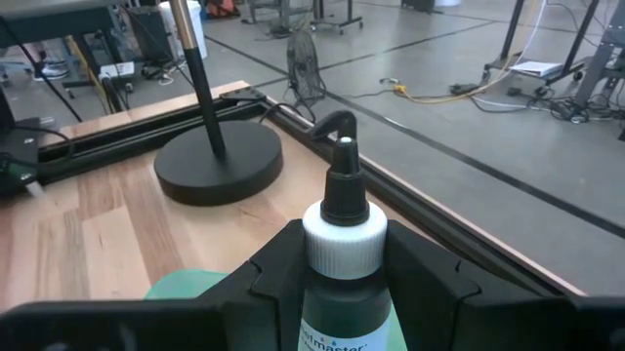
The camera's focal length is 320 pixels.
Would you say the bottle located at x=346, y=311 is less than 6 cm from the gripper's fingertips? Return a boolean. true
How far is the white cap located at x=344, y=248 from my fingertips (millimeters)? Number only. 18
